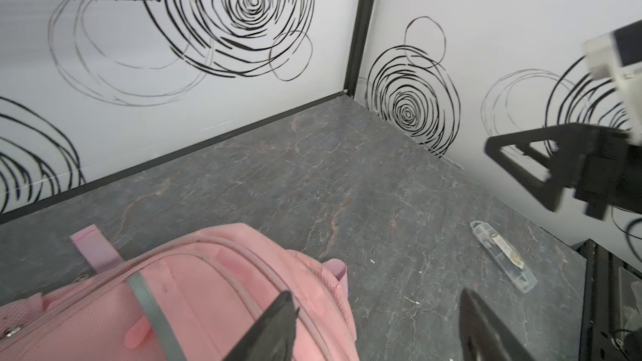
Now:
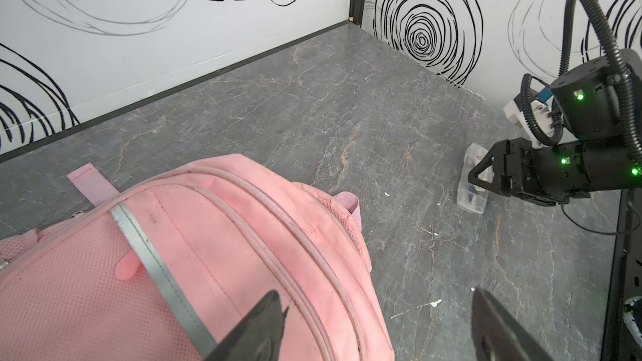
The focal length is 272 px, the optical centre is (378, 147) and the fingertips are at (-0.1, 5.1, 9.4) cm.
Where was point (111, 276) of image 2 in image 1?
[120, 344]
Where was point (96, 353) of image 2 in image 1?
out of view
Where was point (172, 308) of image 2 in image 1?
out of view
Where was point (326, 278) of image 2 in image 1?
[316, 346]
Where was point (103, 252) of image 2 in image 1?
[115, 320]
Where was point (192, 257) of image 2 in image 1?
[197, 325]
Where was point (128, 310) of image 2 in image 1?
out of view
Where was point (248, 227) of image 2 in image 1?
[249, 296]
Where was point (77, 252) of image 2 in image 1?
[92, 320]
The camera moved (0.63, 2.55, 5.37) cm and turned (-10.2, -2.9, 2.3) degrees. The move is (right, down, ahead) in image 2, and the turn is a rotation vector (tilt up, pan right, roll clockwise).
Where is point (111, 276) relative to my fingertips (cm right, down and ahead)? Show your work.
In image 1: (120, 344)
Lens distortion: small
Corrected for the turn = (120, 344) rotated by (10.2, 2.9, -2.3) degrees = (175, 280)
Parallax in x = 175 − 111 = 64 px
Pixels from centre = 175 − 378 = -203 px
Depth = (focal length × move right − pixels from centre × move ahead) / parallax = (272 × 0.63 − (-203) × 5.37) / 64 = (171.36 − (-1090.11)) / 64 = 1261.47 / 64 = 19.7 cm
Right of the camera ≈ -19.5 cm
Down from the camera ≈ 8.8 cm
From the fingertips = (right, down, depth) − fingertips = (-19.5, 8.8, 19.7) − (-0.1, 5.1, 9.4) = (-19.4, 3.7, 10.3) cm
Between the fingers? no
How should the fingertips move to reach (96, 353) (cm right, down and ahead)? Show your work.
In image 1: out of view, so can't triangulate
Estimated depth ≈ 16.9 cm
Right of the camera ≈ -17.6 cm
Down from the camera ≈ 12.1 cm
From the fingertips = (right, down, depth) − fingertips = (-17.6, 12.1, 16.9) − (-0.1, 5.1, 9.4) = (-17.5, 7.0, 7.5) cm
Between the fingers? no
